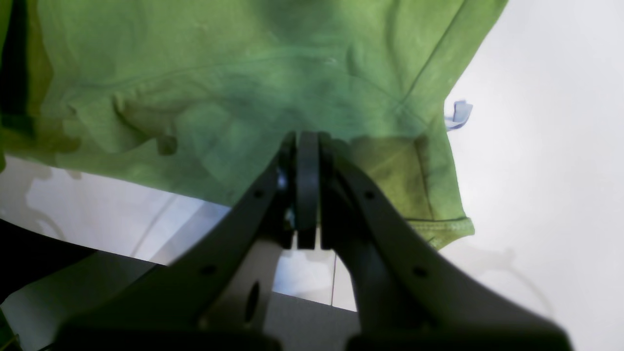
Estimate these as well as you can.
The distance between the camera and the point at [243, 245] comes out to 6.6 cm.
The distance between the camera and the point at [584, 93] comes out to 12.8 cm.
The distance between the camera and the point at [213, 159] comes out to 17.8 cm.
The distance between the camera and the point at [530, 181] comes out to 14.6 cm.
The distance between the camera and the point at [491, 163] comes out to 14.8 cm.
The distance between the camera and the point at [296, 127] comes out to 15.6 cm.
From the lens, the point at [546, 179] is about 14.4 cm away.
